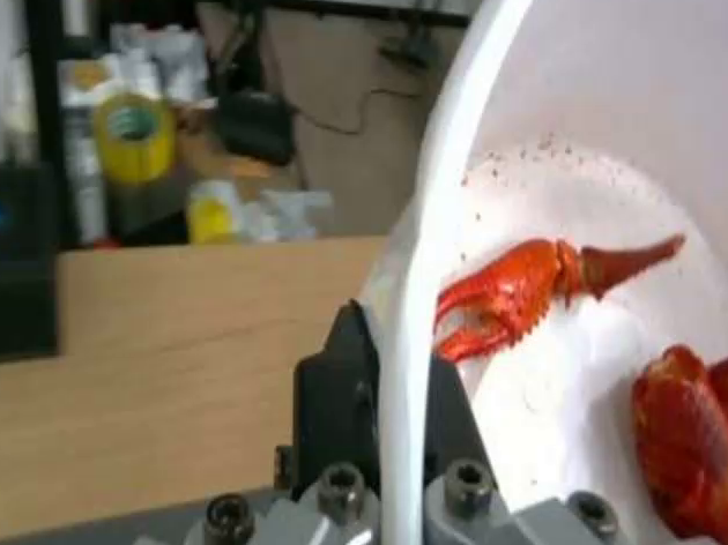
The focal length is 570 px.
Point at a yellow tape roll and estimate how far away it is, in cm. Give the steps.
Pixel: (132, 126)
Edge pixels: (96, 139), (173, 139)
Apparent size = 173 - 96 = 77 px
Physical size ≈ 12.0 cm
Depth = focal length × physical size / apparent size = 570 × 12.0 / 77 = 88.8 cm
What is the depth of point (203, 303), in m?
0.659
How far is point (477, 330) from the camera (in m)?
0.193
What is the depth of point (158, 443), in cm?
55.2
